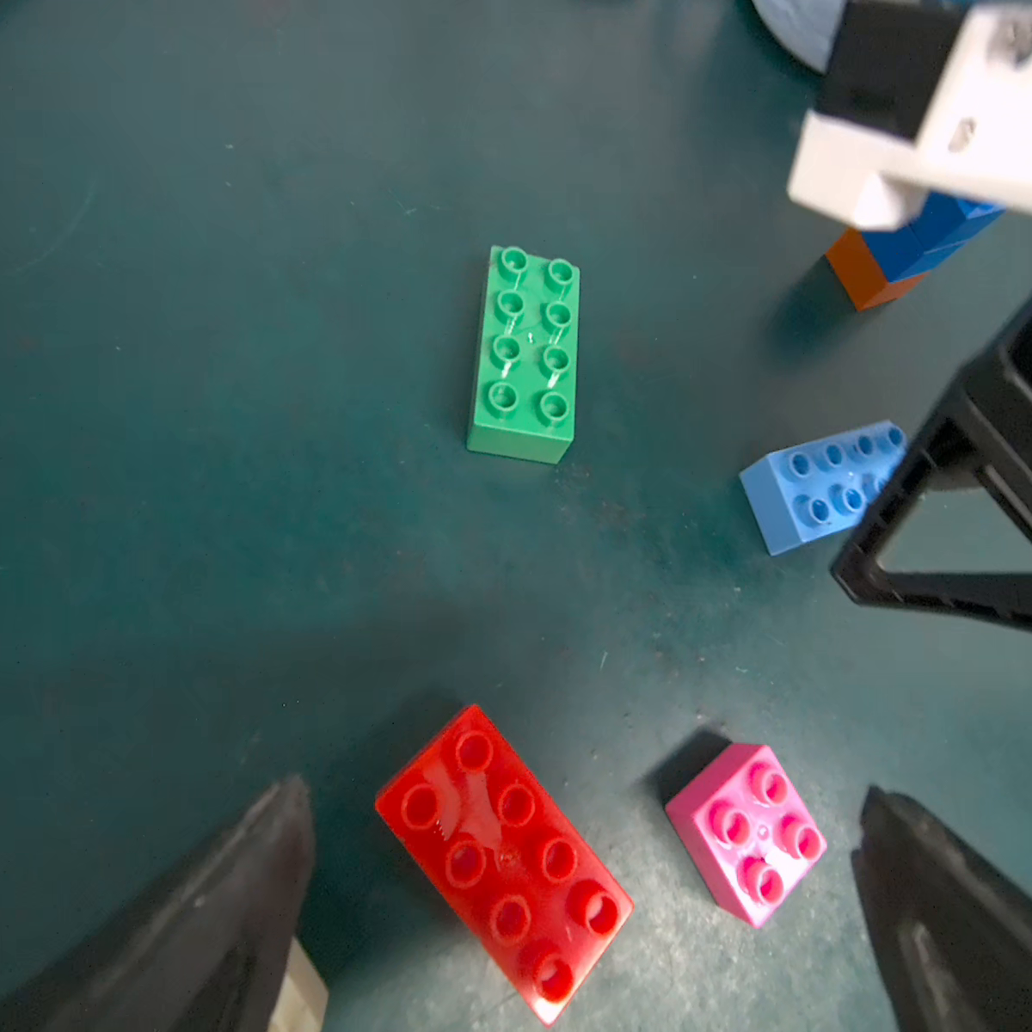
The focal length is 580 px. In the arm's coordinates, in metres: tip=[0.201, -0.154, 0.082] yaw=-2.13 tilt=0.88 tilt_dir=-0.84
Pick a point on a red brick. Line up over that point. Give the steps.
Red brick: at (505, 857)
Where the gripper would land: (521, 800)
Offset right in the image ≈ -0.003 m
Offset up in the image ≈ -0.012 m
Image right, in the arm's axes = (cos(yaw), sin(yaw)) = (cos(-2.13), sin(-2.13)) = (-0.531, -0.848)
Image up, in the arm's axes = (-sin(yaw), cos(yaw)) = (0.848, -0.531)
Move = offset right · image right + offset up · image up = -0.003 · (-0.531, -0.848) + (-0.012) · (0.848, -0.531) = (-0.009, 0.009) m
Goal = tip + move = (0.201, -0.154) + (-0.009, 0.009) = (0.192, -0.145) m
Length of the move = √((-0.009)² + 0.009²) = 0.013 m
Lined up before moving (within 0.02 m)? 0.013 < 0.02, so yes
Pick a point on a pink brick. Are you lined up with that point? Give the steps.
Pink brick: at (747, 830)
Where the gripper would land: (521, 800)
Offset right in the image ≈ 0.061 m
Offset up in the image ≈ -0.009 m
Image right, in the arm's axes = (cos(yaw), sin(yaw)) = (cos(-2.13), sin(-2.13)) = (-0.531, -0.848)
Image up, in the arm's axes = (-sin(yaw), cos(yaw)) = (0.848, -0.531)
Move = offset right · image right + offset up · image up = 0.061 · (-0.531, -0.848) + (-0.009) · (0.848, -0.531) = (-0.040, -0.047) m
Goal = tip + move = (0.201, -0.154) + (-0.040, -0.047) = (0.161, -0.201) m
Length of the move = √((-0.040)² + (-0.047)²) = 0.062 m
Lined up (within 0.02 m)? 0.062 ≥ 0.02, so no
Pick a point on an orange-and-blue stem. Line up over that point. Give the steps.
Orange-and-blue stem: at (904, 250)
Where the gripper would land: (521, 800)
Offset right in the image ≈ 0.150 m
Offset up in the image ≈ 0.190 m
Image right, in the arm's axes = (cos(yaw), sin(yaw)) = (cos(-2.13), sin(-2.13)) = (-0.531, -0.848)
Image up, in the arm's axes = (-sin(yaw), cos(yaw)) = (0.848, -0.531)
Move = offset right · image right + offset up · image up = 0.150 · (-0.531, -0.848) + 0.190 · (0.848, -0.531) = (0.081, -0.228) m
Goal = tip + move = (0.201, -0.154) + (0.081, -0.228) = (0.282, -0.382) m
Length of the move = √(0.081² + (-0.228)²) = 0.242 m
Lined up before moving (within 0.02 m)? 0.242 ≥ 0.02, so no
